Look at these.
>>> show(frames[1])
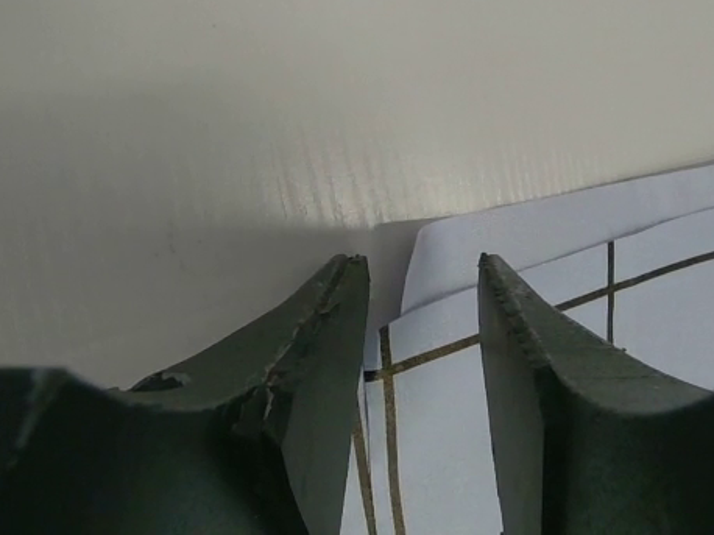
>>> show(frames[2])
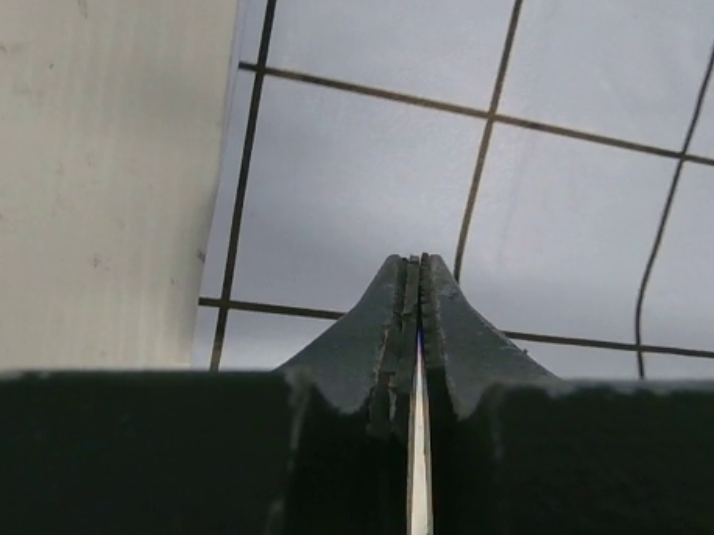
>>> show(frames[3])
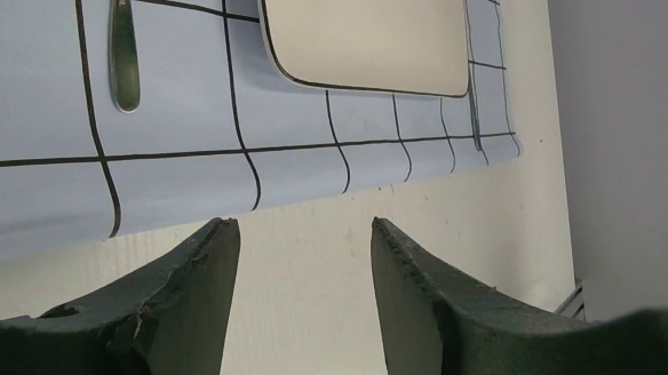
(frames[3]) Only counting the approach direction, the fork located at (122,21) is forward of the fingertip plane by 0.114 m.
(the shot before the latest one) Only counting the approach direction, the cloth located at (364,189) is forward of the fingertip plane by 0.062 m.
